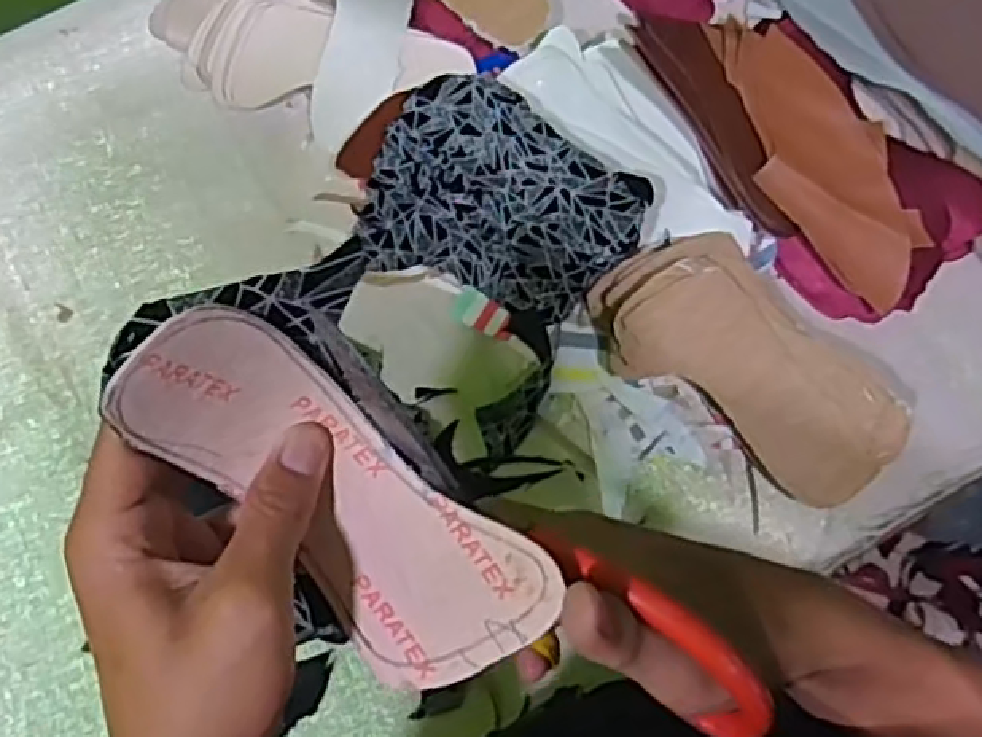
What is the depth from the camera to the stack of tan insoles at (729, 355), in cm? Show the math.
Edges: (623, 263), (874, 477)
Physical span parallel to the image plane ≈ 20.7 cm
Span in pixels = sqrt((874 - 623)^2 + (477 - 263)^2) = 330 px
Focal length ≈ 920 px
Distance from the camera = focal length * physical span / span in pixels = 920 * 20.7 / 330 = 57.7 cm
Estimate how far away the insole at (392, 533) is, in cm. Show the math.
Edges: (153, 330), (509, 659)
Physical span parallel to the image plane ≈ 14.9 cm
Span in pixels = sqrt((509 - 153)^2 + (659 - 330)^2) = 485 px
Distance from the camera = focal length * physical span / span in pixels = 920 * 14.9 / 485 = 28.3 cm
